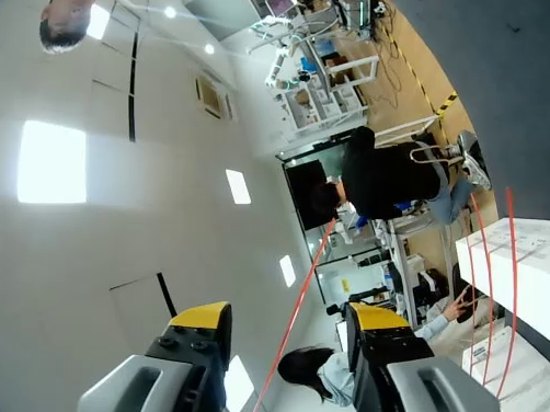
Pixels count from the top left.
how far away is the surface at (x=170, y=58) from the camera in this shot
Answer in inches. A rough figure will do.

Looks like 109 inches.

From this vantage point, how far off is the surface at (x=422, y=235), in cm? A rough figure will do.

Depth: 299 centimetres.

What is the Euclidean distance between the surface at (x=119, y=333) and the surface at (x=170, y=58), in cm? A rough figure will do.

357 centimetres or so.

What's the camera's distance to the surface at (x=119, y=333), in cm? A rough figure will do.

I'd estimate 118 centimetres.

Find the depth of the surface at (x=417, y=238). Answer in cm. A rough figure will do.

326 centimetres, roughly.

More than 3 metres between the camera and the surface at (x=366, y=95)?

yes

